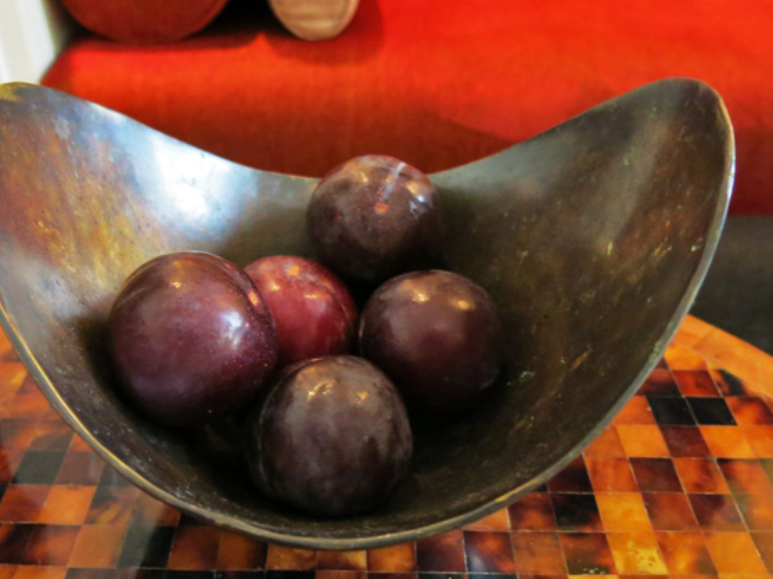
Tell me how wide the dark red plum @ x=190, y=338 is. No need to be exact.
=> 59mm.
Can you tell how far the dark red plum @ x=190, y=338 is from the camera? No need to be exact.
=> 380mm.
